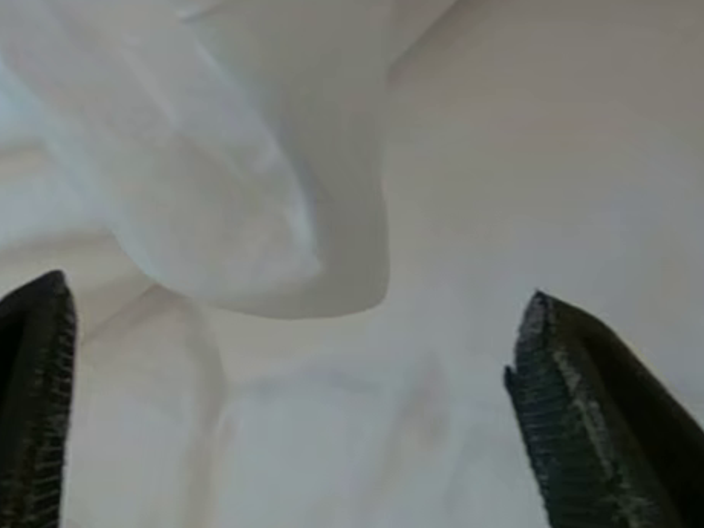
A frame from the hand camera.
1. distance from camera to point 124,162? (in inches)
Around 6.1in.
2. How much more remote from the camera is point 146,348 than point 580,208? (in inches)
Depth difference is 4.3in.
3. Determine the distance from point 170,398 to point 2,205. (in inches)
The distance is about 3.4in.
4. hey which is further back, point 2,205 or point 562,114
Point 2,205, by depth.
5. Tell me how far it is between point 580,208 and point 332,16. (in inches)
Straight line: 4.4in.
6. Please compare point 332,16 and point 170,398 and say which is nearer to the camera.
Point 332,16, by the look of it.
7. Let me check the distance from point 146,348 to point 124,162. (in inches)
Somewhere around 7.5in.
